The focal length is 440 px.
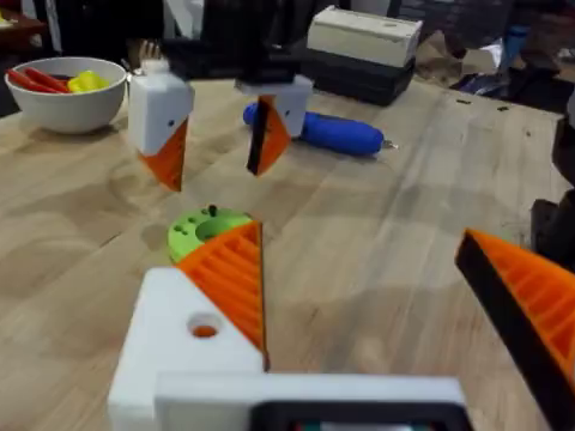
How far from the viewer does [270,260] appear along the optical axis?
42.5 centimetres

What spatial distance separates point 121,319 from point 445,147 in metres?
0.539

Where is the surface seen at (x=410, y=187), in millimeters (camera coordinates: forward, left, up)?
(573, -157, 36)

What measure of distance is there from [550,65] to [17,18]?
1.758m

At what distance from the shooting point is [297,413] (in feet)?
0.349

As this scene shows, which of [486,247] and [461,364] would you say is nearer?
[486,247]

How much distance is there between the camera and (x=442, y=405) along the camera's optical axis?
103 mm

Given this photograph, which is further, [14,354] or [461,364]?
[461,364]

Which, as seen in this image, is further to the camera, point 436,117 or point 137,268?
point 436,117

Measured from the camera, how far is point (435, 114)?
2.611 ft

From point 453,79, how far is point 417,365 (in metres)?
0.902

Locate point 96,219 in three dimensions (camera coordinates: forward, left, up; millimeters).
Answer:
(444, 200, -4)

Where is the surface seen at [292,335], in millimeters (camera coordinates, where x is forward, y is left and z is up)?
(354, -4, -98)

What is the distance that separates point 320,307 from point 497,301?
221 millimetres

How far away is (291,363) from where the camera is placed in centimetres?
33.3

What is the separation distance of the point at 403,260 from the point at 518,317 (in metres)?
0.287

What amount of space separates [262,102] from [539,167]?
47.9 centimetres

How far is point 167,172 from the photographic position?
38.1 cm

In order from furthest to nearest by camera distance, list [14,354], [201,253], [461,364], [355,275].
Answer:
1. [355,275]
2. [461,364]
3. [14,354]
4. [201,253]

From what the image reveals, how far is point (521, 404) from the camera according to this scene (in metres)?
0.332

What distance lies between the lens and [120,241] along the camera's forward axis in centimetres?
42.0

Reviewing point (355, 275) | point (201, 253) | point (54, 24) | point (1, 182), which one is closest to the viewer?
point (201, 253)

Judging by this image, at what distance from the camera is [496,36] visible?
147.3cm
